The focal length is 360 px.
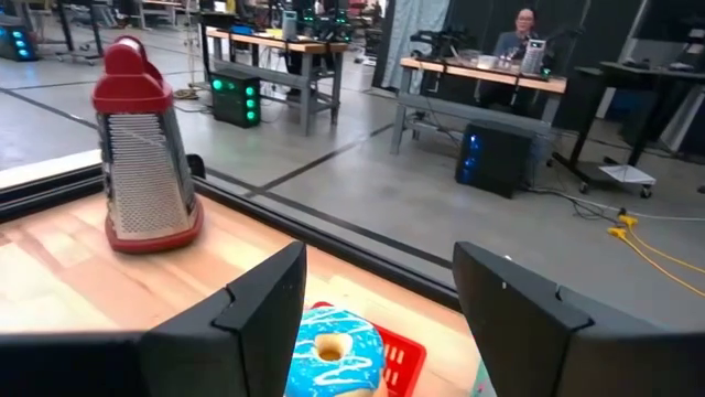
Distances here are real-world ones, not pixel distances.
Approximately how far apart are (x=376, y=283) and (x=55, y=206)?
0.507m

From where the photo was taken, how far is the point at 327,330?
278mm

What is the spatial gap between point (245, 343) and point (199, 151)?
10.311ft

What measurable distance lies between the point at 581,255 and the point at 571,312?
8.132 feet

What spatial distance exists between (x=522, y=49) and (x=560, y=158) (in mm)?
1080

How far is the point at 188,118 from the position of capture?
361.1 cm

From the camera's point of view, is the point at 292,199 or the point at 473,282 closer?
the point at 473,282

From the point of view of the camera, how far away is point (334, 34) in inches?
138.07

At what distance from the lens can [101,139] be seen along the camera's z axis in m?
0.418

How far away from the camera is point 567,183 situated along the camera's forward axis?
3064mm

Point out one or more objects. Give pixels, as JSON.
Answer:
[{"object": "person", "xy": [521, 27]}]

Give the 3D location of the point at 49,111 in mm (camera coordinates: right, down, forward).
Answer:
(-2874, -797, 3386)

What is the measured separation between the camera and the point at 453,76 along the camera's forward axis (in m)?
2.987

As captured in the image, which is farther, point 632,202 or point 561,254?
point 632,202

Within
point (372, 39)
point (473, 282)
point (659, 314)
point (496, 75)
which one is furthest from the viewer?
point (372, 39)

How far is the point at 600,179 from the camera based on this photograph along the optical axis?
2.961 metres

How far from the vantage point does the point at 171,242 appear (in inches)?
18.59

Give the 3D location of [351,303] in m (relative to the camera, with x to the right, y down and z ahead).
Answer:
(0.001, 0.130, 0.432)
